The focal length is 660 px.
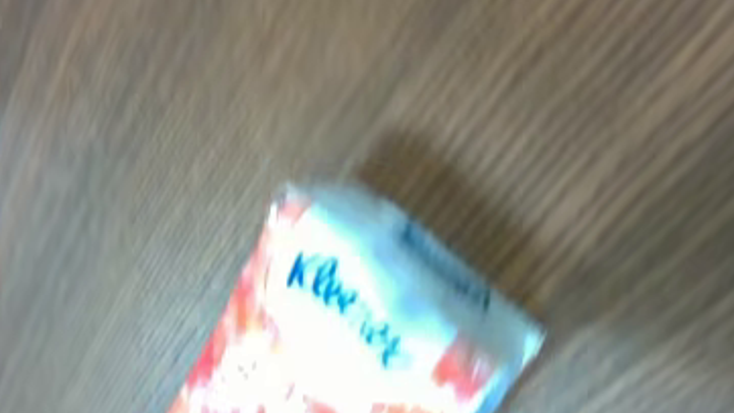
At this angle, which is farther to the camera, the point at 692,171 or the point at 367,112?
the point at 367,112

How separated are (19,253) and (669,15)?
195mm

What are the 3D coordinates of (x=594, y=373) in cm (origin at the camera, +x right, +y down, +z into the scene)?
(4.5, 3.3, 12.5)

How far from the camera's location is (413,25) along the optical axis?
13.7cm

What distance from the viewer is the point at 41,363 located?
21.3 cm

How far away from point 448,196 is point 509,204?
0.01 meters

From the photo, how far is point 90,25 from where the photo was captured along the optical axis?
0.601ft

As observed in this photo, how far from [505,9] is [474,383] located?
7.3cm

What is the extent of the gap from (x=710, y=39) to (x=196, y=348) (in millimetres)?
140

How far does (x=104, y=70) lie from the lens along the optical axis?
0.18 metres

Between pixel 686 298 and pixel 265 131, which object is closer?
pixel 686 298

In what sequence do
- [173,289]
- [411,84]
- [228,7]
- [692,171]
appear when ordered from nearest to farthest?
[692,171] → [411,84] → [228,7] → [173,289]

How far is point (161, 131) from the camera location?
0.573ft

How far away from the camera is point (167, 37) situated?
0.557 feet

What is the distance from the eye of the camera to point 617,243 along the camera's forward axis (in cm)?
12.1

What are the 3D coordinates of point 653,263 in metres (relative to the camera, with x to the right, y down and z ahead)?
(0.052, 0.010, 0.118)

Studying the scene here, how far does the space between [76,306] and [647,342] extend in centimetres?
16.2

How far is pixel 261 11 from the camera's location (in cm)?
15.5

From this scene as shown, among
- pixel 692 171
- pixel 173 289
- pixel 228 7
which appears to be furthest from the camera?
pixel 173 289

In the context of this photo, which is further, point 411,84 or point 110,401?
point 110,401

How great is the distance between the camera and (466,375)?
90 millimetres

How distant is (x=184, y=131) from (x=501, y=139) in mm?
83

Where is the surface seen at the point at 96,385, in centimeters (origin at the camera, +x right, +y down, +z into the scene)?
(-8.3, 5.5, 20.1)
